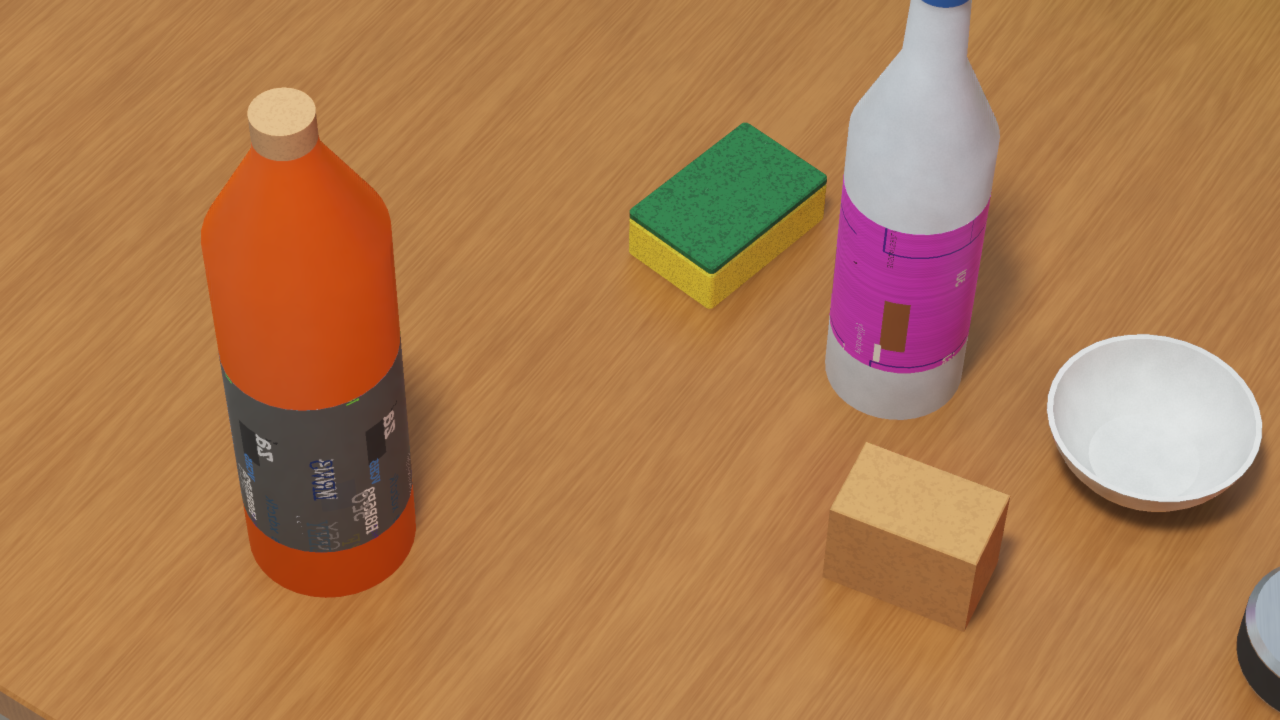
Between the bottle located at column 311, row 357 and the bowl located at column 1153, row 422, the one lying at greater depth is the bowl.
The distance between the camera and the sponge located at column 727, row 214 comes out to 156 cm.
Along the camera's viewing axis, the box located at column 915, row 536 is 139 cm out.
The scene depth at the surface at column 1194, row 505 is 145 cm.
